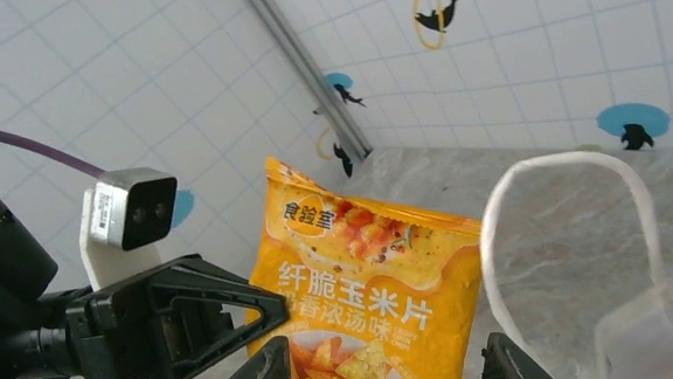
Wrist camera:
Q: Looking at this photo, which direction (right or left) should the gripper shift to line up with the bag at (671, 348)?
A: right
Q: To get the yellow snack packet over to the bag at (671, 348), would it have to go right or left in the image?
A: right
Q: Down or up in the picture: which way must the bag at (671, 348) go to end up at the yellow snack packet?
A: up
